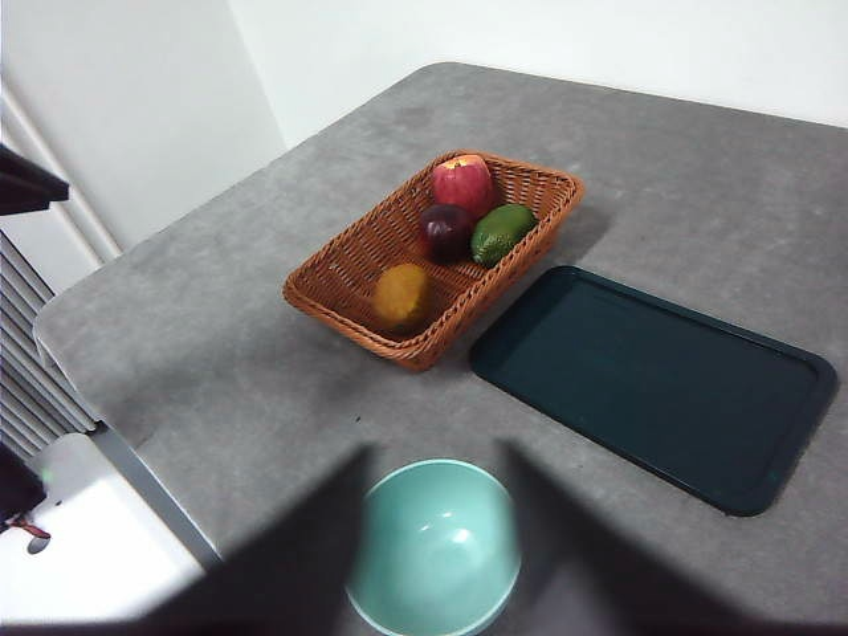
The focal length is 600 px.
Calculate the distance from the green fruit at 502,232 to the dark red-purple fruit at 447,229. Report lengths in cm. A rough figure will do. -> Around 6 cm.
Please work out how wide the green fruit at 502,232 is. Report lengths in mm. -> Around 43 mm.
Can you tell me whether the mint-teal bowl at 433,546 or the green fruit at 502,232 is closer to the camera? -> The mint-teal bowl.
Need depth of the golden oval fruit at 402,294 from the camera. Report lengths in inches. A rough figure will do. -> Around 22 in.
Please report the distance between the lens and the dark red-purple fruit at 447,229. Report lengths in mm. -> Around 609 mm.
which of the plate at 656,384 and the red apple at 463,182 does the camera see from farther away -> The red apple.
